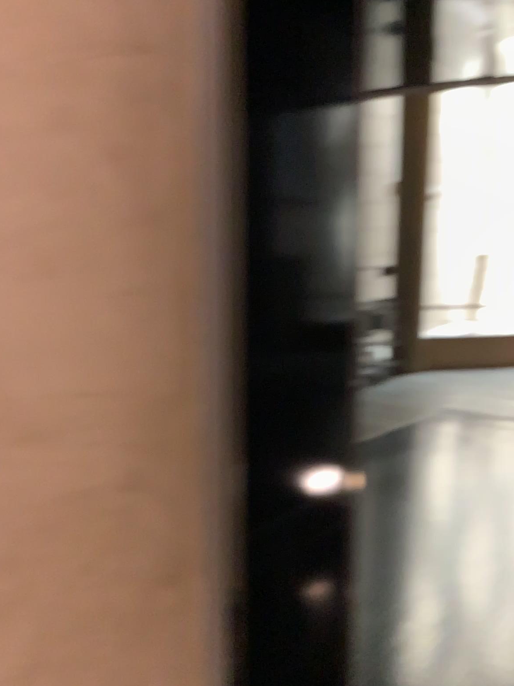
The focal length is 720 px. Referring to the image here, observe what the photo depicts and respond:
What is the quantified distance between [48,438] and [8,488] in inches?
2.2

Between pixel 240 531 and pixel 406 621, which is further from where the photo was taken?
pixel 406 621

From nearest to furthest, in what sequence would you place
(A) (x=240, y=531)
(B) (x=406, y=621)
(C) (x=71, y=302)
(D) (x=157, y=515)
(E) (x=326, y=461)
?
1. (C) (x=71, y=302)
2. (D) (x=157, y=515)
3. (A) (x=240, y=531)
4. (E) (x=326, y=461)
5. (B) (x=406, y=621)

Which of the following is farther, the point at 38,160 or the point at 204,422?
the point at 204,422

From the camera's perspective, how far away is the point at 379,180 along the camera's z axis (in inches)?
41.4

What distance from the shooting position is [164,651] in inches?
31.2

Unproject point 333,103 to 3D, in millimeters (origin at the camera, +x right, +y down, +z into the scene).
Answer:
(104, -325, 979)

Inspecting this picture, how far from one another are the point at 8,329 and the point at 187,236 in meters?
0.21

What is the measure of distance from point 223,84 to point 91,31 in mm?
145

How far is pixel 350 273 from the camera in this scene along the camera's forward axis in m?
1.03

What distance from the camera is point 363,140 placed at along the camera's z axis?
101cm

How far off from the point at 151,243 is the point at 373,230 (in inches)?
17.2

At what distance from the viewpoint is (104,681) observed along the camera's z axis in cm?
75

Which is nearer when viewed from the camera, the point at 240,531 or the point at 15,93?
the point at 15,93

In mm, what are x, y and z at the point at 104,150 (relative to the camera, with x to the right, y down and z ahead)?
(-142, -180, 674)

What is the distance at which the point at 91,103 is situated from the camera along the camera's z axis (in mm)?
661

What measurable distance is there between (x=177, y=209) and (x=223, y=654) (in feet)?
1.70

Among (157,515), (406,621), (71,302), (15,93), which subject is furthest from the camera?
(406,621)

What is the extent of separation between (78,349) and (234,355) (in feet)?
0.59

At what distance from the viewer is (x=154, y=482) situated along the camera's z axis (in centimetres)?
76

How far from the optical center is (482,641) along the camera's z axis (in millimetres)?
2863

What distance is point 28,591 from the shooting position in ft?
2.23

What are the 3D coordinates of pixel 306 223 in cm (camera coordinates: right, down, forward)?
(7, -16, 97)
